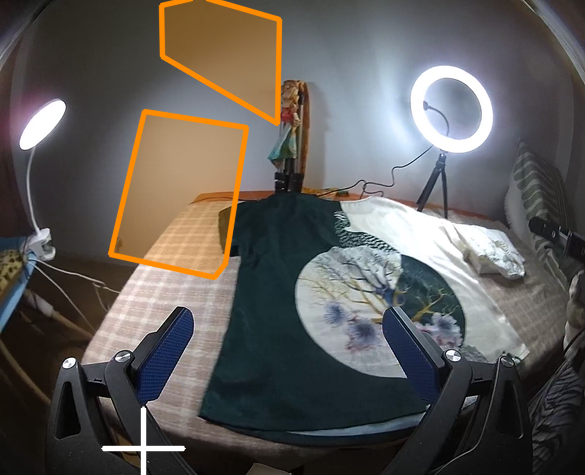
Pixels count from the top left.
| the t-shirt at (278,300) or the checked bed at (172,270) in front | t-shirt |
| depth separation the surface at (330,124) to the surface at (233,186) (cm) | 9.9 |
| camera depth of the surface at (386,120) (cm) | 48.7 |
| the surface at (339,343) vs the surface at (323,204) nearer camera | surface at (339,343) |
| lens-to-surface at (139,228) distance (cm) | 66.6 |
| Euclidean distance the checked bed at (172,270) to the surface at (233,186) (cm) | 33.5 |
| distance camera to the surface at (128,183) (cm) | 57.5 |
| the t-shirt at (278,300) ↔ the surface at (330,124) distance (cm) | 44.4 |
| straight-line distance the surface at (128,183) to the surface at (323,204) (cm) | 62.1 |
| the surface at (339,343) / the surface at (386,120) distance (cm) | 54.1 |
